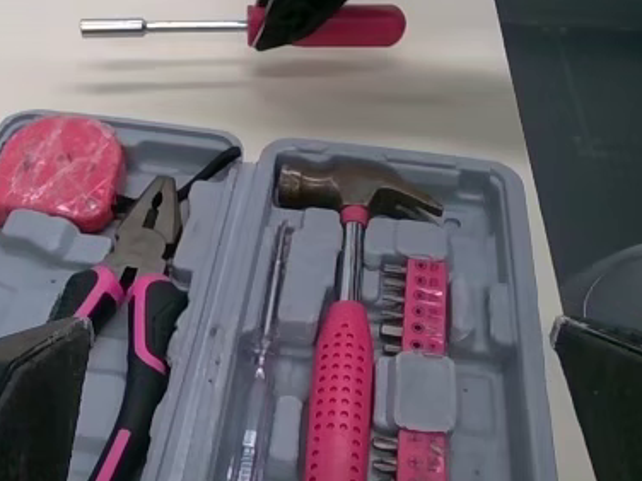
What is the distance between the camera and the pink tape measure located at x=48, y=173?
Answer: 0.290 metres
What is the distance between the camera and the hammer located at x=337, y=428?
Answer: 0.223 metres
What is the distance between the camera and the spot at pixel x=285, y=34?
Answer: 0.370 metres
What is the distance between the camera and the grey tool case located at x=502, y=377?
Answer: 0.258 metres
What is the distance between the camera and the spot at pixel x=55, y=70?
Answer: 0.383 metres
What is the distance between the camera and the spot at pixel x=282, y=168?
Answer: 0.306 metres
